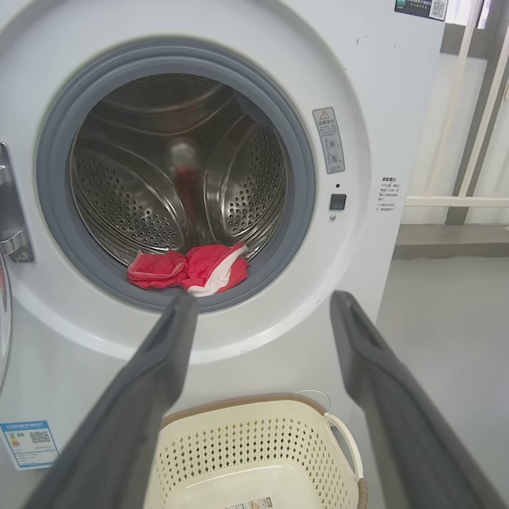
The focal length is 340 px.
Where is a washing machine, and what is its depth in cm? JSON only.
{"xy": [9, 104], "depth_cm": 35.3}
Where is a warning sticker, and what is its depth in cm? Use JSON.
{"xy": [326, 122], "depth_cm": 43.1}
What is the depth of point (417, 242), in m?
1.56
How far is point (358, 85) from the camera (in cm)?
40.0
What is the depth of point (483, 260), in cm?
155.2
